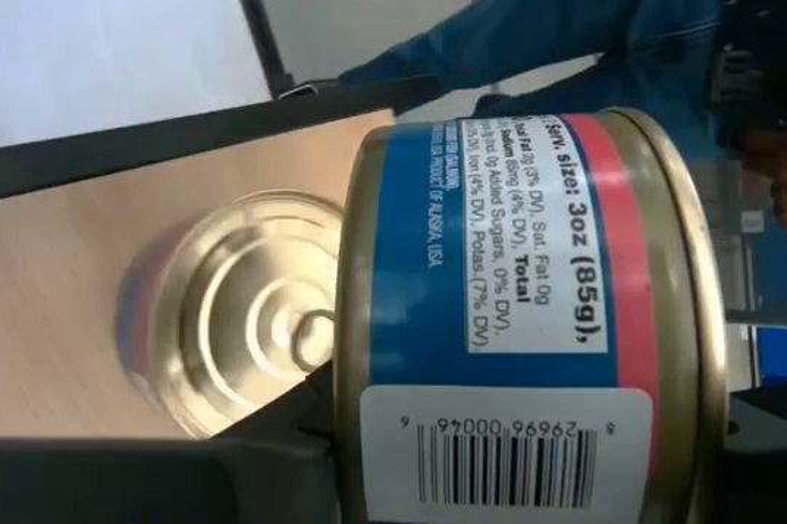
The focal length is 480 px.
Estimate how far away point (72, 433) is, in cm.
13.9
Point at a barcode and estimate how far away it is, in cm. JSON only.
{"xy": [483, 470], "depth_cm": 6.2}
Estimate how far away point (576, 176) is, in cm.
7.4
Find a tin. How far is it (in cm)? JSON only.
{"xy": [533, 389], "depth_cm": 6.1}
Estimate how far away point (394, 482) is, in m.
0.06
